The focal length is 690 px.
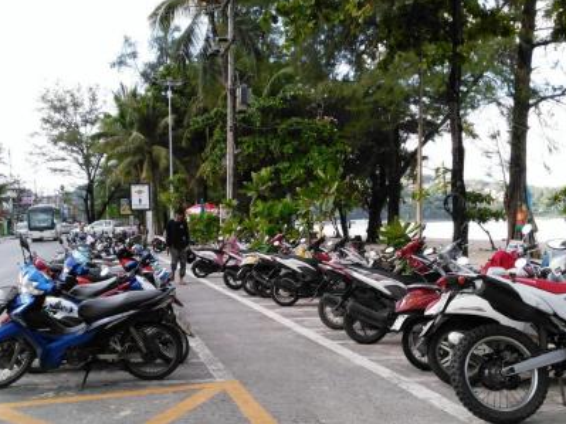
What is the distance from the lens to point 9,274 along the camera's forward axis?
1848 cm

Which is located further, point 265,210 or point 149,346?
point 265,210

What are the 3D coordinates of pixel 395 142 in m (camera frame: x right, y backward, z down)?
(5.11, -31.68, -3.16)

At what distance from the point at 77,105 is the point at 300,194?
4344cm

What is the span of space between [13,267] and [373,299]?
1657cm

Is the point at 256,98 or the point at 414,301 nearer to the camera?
the point at 414,301

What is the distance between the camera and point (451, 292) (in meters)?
5.26

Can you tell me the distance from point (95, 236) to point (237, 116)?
43.0 feet

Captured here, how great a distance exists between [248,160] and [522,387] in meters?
25.9

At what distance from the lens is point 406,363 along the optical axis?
6.79 meters

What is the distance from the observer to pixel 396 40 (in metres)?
10.6

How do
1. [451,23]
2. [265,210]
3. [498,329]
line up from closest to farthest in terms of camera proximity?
[498,329] < [451,23] < [265,210]

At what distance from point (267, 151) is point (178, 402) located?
25.5 m

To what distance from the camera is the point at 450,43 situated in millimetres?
10479

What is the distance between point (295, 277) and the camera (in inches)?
450

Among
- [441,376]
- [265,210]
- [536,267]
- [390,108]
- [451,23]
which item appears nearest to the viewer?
[441,376]

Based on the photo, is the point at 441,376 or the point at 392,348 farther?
the point at 392,348

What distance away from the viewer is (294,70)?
1153 inches

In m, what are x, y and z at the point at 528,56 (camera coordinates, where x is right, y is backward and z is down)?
(6.49, -18.50, -4.11)

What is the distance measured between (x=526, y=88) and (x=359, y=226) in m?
37.2

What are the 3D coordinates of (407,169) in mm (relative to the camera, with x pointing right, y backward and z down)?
(6361, -35332, -2156)

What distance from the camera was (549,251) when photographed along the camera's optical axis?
286 inches

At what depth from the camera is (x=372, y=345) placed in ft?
25.7
